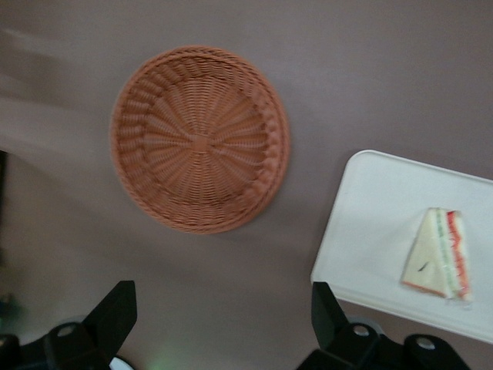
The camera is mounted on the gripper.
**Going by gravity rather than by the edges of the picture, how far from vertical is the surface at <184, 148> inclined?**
87°.

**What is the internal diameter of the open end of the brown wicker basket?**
27.3 cm.

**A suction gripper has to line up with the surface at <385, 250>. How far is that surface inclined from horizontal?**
0°.

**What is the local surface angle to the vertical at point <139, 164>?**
38°.

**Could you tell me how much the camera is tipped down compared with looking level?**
77°.

